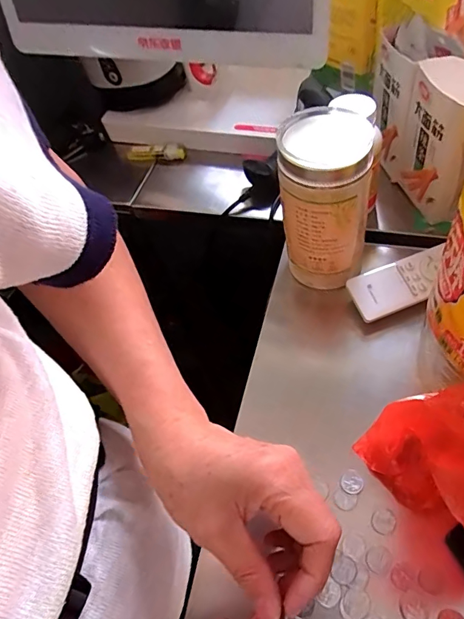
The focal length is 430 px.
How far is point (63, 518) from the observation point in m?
0.215

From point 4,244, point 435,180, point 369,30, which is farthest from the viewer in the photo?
point 369,30

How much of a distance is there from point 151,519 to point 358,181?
283 mm

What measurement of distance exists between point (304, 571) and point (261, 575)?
0.078 ft

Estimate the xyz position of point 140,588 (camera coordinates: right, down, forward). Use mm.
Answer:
(-50, 165, 254)

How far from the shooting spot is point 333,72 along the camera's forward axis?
24.16 inches

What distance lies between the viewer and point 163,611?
26.5 centimetres

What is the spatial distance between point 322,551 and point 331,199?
252 mm

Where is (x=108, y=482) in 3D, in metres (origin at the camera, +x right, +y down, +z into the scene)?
(-0.073, 0.110, 0.280)

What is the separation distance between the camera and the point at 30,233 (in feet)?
0.611

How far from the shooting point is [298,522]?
0.661 ft

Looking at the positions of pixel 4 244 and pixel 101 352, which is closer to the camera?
pixel 4 244

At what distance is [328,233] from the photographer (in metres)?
0.367

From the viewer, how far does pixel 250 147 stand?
21.75 inches

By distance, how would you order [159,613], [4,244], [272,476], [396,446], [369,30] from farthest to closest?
[369,30] → [396,446] → [159,613] → [272,476] → [4,244]

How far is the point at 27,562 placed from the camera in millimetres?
203

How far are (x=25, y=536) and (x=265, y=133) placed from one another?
19.00 inches

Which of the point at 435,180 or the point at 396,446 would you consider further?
the point at 435,180

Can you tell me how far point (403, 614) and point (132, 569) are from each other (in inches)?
7.01

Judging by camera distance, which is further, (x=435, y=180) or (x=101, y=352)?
(x=435, y=180)

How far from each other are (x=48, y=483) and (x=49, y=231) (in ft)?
0.386

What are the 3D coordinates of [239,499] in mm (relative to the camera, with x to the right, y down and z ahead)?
(6, 97, 213)

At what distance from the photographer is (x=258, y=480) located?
20.9 cm
